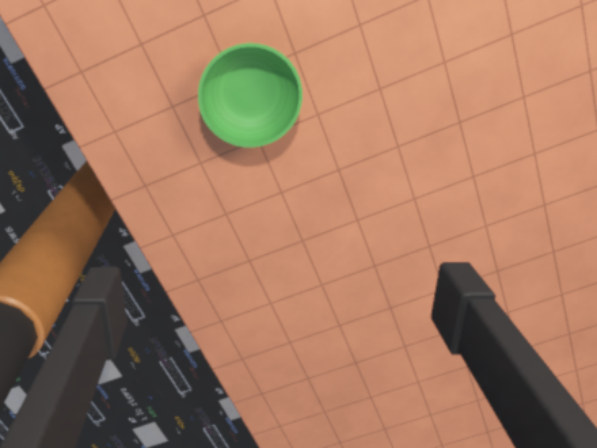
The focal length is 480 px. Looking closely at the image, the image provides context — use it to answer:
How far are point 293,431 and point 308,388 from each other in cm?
7.2

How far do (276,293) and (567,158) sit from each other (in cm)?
31.7

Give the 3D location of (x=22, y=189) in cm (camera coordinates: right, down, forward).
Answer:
(-69.8, -8.6, 113.4)

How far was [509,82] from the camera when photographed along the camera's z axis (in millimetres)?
443

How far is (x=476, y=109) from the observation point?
0.452 m

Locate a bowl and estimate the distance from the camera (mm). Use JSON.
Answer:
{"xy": [250, 95], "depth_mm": 415}

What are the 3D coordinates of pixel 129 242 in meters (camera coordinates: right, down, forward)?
(-0.453, 0.049, 1.239)

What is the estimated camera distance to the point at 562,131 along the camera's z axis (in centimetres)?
47.2

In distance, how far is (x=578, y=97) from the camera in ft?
1.503

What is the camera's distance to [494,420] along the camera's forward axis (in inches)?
25.52

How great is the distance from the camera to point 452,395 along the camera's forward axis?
621 millimetres

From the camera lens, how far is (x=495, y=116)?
457 mm

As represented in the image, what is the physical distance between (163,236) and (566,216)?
0.410 m

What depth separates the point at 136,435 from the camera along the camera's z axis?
5.148ft
